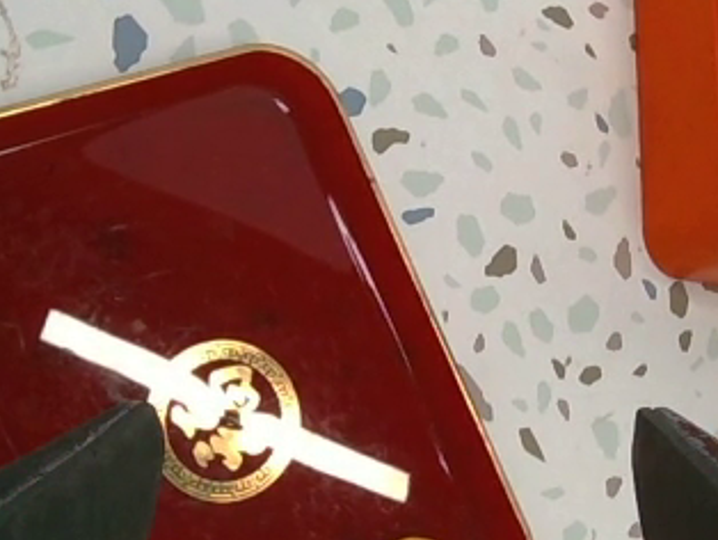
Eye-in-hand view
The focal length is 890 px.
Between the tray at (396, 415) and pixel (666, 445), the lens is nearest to pixel (666, 445).
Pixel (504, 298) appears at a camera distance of 385 mm.
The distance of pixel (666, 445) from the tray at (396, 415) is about 230 mm.
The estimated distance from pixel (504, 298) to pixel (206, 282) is 132 mm.
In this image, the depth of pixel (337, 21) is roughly 372 mm.
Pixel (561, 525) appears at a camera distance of 378 mm.
